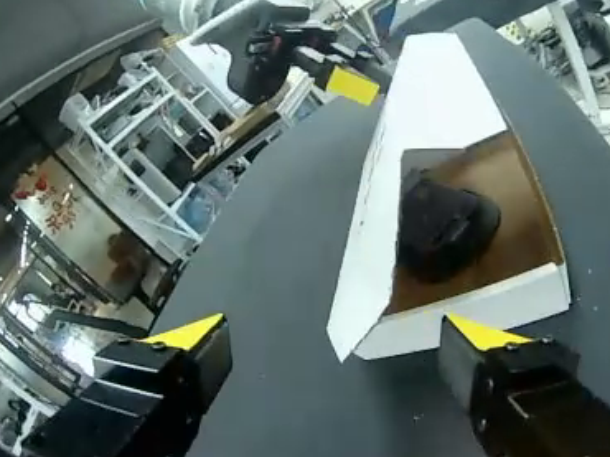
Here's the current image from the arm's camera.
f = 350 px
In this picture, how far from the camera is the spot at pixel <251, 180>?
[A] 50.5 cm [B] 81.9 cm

B

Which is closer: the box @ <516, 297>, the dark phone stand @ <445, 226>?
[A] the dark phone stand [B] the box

B

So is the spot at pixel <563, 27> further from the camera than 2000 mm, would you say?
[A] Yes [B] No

B

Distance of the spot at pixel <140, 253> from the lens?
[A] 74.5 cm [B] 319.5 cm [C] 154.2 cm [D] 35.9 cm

B

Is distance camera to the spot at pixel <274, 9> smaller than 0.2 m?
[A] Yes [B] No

B

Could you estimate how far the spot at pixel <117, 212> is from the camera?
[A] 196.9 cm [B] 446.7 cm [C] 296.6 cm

C

